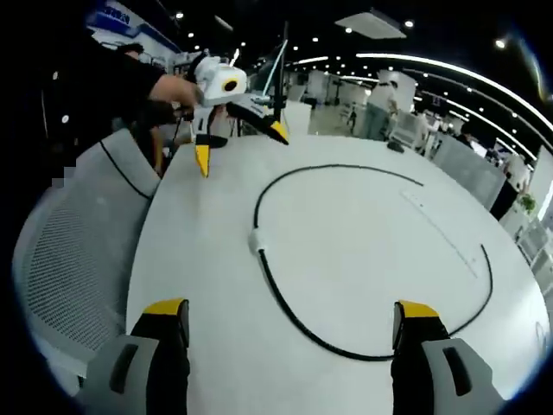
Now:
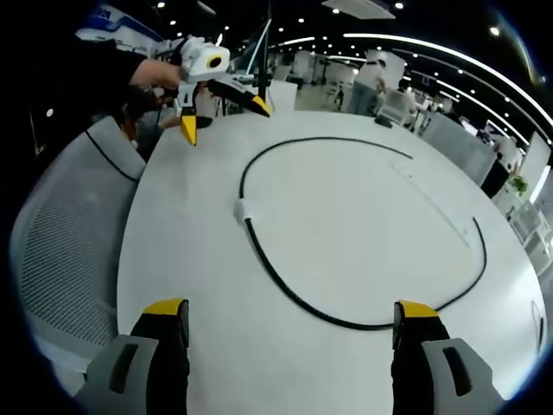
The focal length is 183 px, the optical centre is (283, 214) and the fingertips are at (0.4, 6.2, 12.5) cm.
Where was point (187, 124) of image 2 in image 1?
[200, 155]
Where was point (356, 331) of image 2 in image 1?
[359, 362]
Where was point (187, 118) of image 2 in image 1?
[201, 148]
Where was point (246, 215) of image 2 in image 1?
[259, 246]
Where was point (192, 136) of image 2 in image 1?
[204, 167]
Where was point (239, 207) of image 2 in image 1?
[253, 237]
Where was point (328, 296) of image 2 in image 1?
[337, 329]
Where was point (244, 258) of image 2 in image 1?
[256, 289]
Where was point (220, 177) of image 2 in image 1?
[235, 204]
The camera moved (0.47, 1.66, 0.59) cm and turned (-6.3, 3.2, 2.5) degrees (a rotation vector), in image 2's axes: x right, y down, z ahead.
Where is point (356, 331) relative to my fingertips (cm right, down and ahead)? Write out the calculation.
Same point in image 1: (359, 362)
Lens distortion: too large to triangulate
Depth by eye ≈ 14.3 cm
Right of the camera ≈ 7.2 cm
Down from the camera ≈ 11.6 cm
From the fingertips = (right, down, depth) - fingertips = (7.2, 11.6, 14.3) - (0.4, 6.2, 12.5) = (6.8, 5.4, 1.8) cm
Is that point where the fingertips would close? no
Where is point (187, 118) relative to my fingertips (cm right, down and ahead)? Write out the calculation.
Same point in image 1: (201, 148)
Lens distortion: too large to triangulate
Depth by eye ≈ 21.6 cm
Right of the camera ≈ -14.1 cm
Down from the camera ≈ -14.0 cm
From the fingertips = (right, down, depth) - fingertips = (-14.1, -14.0, 21.6) - (0.4, 6.2, 12.5) = (-14.5, -20.2, 9.1) cm
Is that point where the fingertips would close? no
